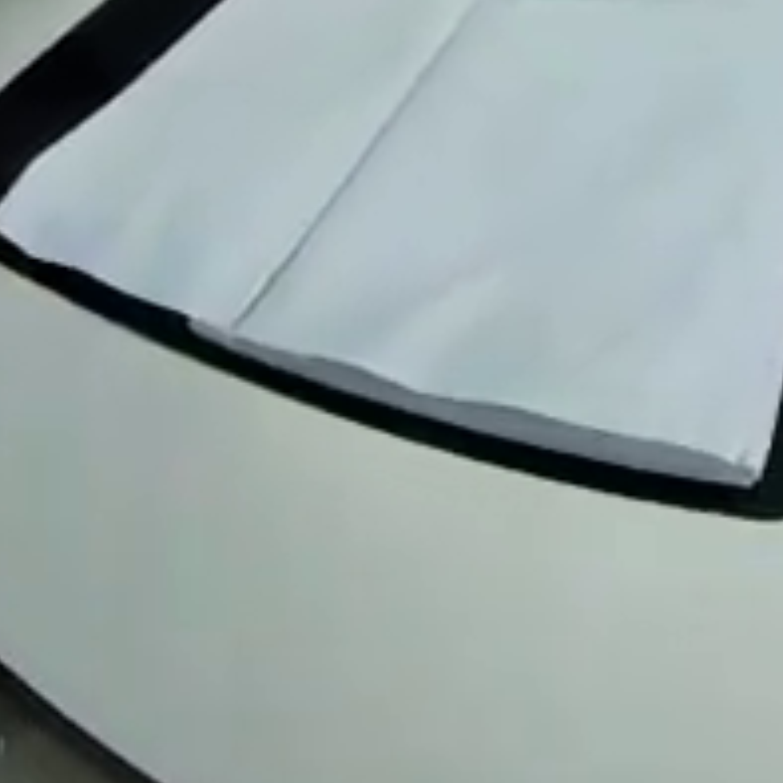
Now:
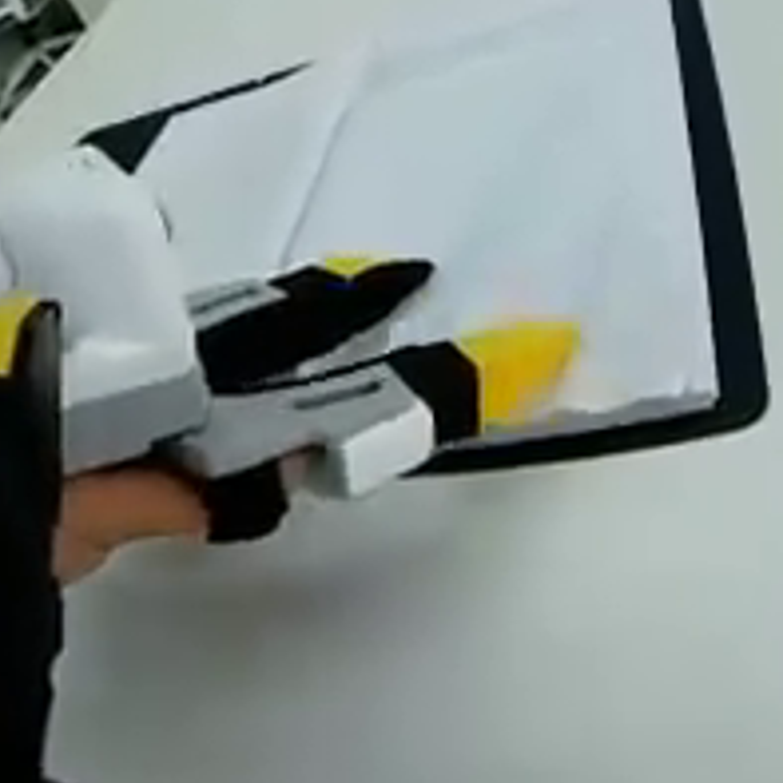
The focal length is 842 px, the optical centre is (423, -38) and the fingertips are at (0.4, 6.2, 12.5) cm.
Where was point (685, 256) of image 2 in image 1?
[780, 301]
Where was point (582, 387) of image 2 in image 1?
[640, 417]
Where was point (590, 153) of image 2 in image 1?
[718, 149]
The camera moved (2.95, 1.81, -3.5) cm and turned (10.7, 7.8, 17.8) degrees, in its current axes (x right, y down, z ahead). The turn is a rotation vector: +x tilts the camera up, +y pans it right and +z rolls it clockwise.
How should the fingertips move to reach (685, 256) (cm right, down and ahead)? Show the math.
Same point in image 1: (780, 301)
Lens distortion: too large to triangulate
Estimated depth ~ 26.4 cm
Right of the camera ~ 8.9 cm
Down from the camera ~ 10.0 cm
From the fingertips = (right, down, depth) - fingertips = (8.9, 10.0, 26.4) - (0.4, 6.2, 12.5) = (8.5, 3.8, 13.9) cm
Between the fingers? no
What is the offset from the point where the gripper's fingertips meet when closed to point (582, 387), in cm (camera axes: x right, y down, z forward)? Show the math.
Same point in image 1: (640, 417)
Lens distortion: significant, but it mostly cancels in the depth
Without the rotation = (640, 417) rotated by (-10.7, -7.8, -17.8) degrees = (704, 537)
Parallax in y = 537 - 387 = 150 px
Pixels from centre = 537 - (-38) = 575 px
Depth = (focal length * move down - pixels from centre * move ahead) / parallax = (842 * 1.81 - 575 * (-3.5)) / 150 = (1524.02 - (-2012.5)) / 150 = 3536.52 / 150 = 23.6 cm
Right of the camera ~ 4.9 cm
Down from the camera ~ 13.3 cm
From the fingertips = (right, down, depth) - fingertips = (4.9, 13.3, 23.6) - (0.4, 6.2, 12.5) = (4.5, 7.1, 11.1) cm
Between the fingers? no
